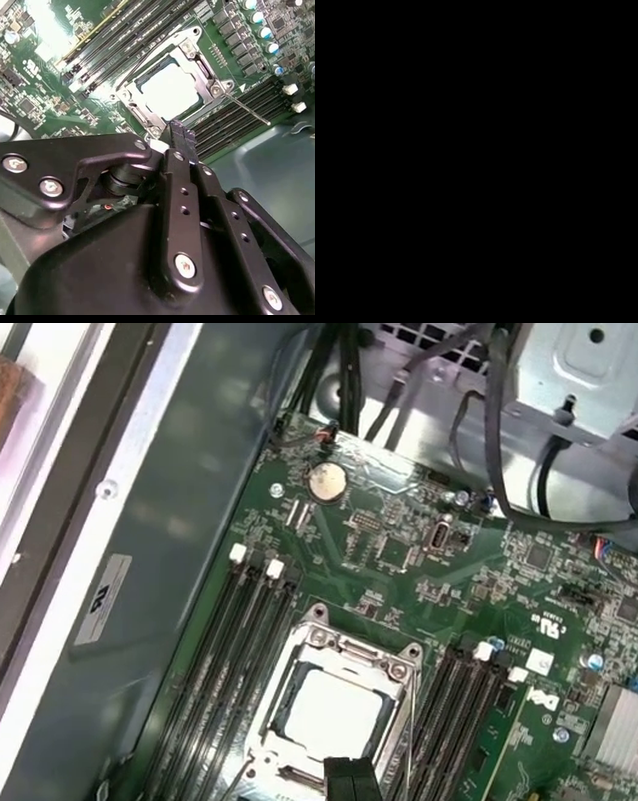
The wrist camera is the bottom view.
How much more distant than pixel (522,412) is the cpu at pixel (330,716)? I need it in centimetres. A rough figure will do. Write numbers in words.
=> Six centimetres
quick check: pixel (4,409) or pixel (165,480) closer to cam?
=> Pixel (165,480)
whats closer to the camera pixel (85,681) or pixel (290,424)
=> Pixel (85,681)
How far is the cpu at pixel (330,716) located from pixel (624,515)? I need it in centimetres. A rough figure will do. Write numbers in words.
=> Twenty-one centimetres
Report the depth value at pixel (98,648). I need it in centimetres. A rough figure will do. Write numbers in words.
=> Sixteen centimetres
